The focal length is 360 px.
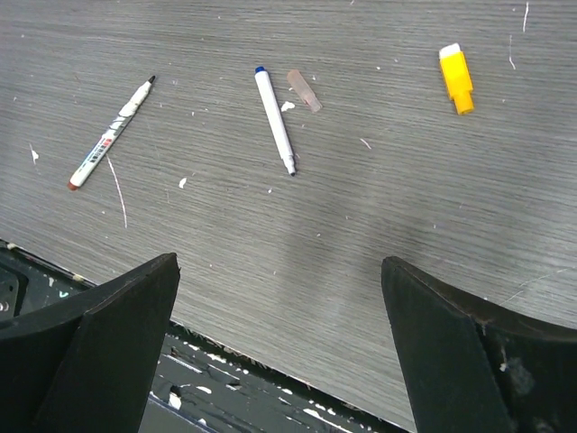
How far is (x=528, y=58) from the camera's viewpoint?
0.670 feet

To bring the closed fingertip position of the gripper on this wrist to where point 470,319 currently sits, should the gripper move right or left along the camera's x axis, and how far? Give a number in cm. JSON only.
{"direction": "right", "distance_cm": 4.5}

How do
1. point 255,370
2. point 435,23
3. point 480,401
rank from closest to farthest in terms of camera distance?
point 480,401, point 435,23, point 255,370

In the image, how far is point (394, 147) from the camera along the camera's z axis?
232 millimetres

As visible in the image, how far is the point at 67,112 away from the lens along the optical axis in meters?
0.344

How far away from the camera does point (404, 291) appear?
122 mm

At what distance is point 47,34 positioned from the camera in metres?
0.354

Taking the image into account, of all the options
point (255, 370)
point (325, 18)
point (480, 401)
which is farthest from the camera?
point (255, 370)

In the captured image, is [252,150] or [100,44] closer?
[252,150]

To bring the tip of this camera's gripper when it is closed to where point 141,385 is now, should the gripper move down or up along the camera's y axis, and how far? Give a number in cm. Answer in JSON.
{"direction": "down", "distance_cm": 3.5}

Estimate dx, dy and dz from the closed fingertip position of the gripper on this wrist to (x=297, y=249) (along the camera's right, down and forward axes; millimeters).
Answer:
(12, 3, 108)

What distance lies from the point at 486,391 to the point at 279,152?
8.15 inches

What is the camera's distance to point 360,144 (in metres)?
0.240

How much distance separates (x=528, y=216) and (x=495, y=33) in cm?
11.1

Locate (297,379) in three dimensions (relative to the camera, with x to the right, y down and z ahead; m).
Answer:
(0.010, 0.116, 0.258)

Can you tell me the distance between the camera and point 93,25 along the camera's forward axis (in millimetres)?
331

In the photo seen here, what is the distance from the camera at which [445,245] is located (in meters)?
0.221

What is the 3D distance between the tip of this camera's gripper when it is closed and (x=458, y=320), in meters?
0.079

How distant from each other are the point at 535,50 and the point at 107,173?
1.105 ft

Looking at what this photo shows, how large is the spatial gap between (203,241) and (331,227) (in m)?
0.106

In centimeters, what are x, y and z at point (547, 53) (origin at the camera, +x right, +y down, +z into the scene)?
(15.1, -9.6, 20.1)

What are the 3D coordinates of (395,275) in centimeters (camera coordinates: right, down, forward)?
(4.2, 2.1, 13.3)

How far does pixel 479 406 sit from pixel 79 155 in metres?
0.370

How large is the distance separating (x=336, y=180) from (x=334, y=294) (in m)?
0.079

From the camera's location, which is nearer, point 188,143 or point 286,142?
point 286,142

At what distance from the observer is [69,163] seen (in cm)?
34.4

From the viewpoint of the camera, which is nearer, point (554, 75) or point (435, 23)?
point (554, 75)
